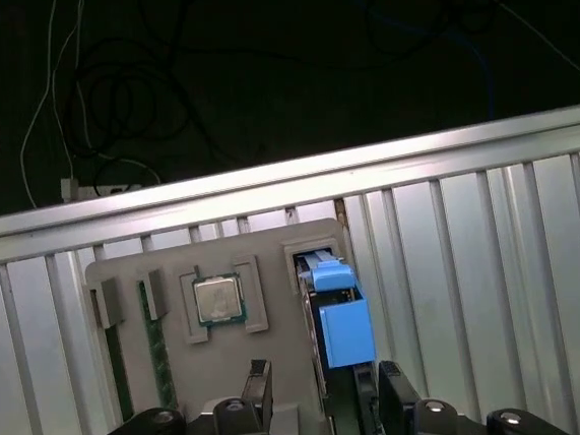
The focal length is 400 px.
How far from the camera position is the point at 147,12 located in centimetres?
116.5

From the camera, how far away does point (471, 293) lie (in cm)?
32.8

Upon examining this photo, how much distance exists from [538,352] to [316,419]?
195mm

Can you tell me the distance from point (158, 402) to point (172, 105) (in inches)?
39.31

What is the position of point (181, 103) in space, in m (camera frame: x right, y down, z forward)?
(-0.313, -0.329, 1.167)

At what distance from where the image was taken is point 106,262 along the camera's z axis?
0.32 m

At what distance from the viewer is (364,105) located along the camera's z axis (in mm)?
1166

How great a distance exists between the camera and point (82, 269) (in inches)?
12.98

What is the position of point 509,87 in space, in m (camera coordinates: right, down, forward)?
(0.651, -0.384, 1.166)

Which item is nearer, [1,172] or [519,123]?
[519,123]

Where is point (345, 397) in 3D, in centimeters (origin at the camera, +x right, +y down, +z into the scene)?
(2.4, 7.9, 17.3)

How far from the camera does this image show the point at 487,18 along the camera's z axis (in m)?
1.16

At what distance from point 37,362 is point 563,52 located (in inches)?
57.19

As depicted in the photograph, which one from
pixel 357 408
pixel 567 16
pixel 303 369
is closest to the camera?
pixel 357 408

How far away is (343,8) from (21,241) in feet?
3.62

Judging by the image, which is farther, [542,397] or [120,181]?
[120,181]

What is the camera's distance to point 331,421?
17.3cm

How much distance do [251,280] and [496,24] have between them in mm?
1229

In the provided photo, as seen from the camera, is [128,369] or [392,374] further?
[128,369]

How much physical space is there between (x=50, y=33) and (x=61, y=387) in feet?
3.94

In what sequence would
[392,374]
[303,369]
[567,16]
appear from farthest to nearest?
[567,16] → [303,369] → [392,374]

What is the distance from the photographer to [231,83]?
45.83 inches

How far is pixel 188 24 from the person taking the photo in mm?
1163
